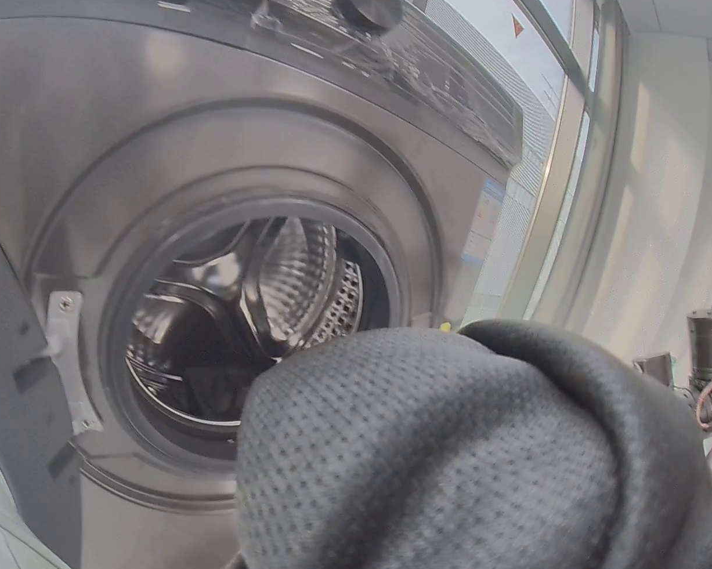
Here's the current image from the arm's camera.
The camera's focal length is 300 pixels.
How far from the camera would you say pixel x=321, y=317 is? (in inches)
Roughly 26.3 in.
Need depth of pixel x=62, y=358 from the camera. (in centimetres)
Depth: 16.3 cm.
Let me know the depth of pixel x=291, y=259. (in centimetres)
Roughly 60.4 cm.
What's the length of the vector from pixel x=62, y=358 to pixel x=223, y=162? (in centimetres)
Straight line: 19.7 cm.
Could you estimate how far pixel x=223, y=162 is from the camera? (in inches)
About 8.0 in.
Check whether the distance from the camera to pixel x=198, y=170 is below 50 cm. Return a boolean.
True
